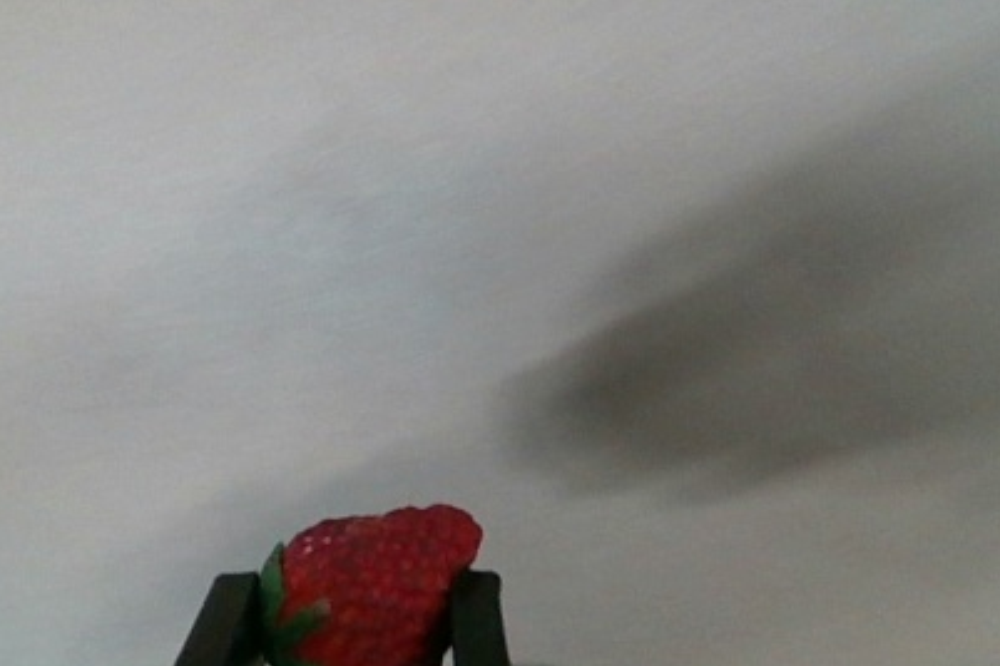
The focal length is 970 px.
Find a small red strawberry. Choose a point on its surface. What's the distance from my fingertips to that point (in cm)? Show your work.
Where the fingertips would meet: pixel (355, 624), depth ≈ 16.4 cm
Small red strawberry: pixel (359, 587), depth ≈ 14.8 cm
Forward = object depth − fingertip depth = 14.8 − 16.4 = -1.6 cm
Right of the fingertips ≈ 0.2 cm
Down from the fingertips ≈ -1.2 cm
Straight-line distance = √(forward² + right² + down²) = √((-1.6)² + 0.2² + (-1.2)²) = 2.0 cm
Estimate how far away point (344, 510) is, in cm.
22.3
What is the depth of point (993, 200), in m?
0.154
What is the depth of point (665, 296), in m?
0.180
